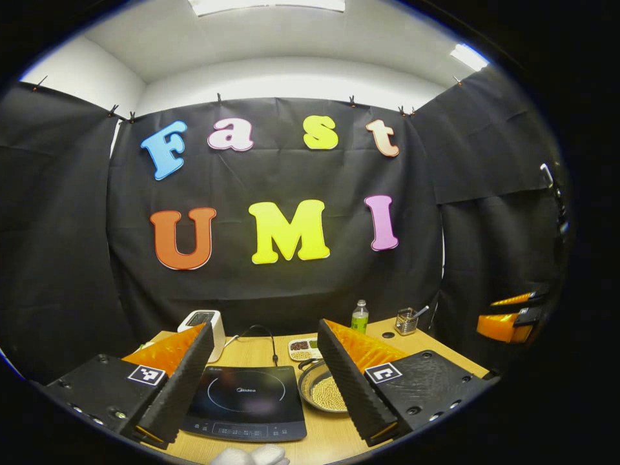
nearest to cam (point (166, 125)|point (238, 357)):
point (238, 357)
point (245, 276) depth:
31.1 inches
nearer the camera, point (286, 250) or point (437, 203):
point (286, 250)
